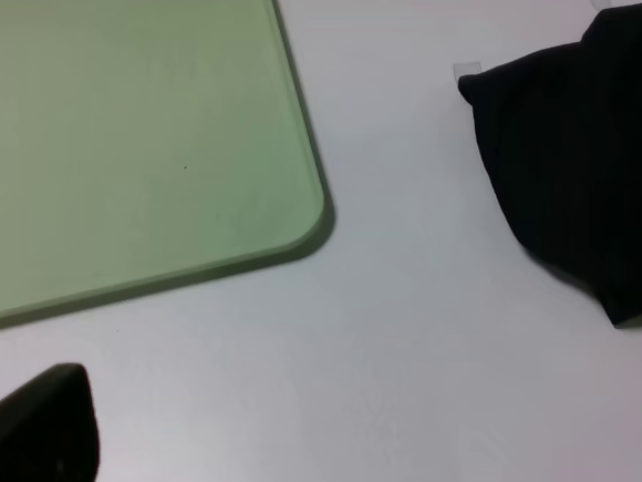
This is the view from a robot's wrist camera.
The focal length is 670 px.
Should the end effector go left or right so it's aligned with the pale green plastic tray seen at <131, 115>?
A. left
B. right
A
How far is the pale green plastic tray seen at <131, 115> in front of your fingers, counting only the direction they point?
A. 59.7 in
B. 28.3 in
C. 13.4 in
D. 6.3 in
C
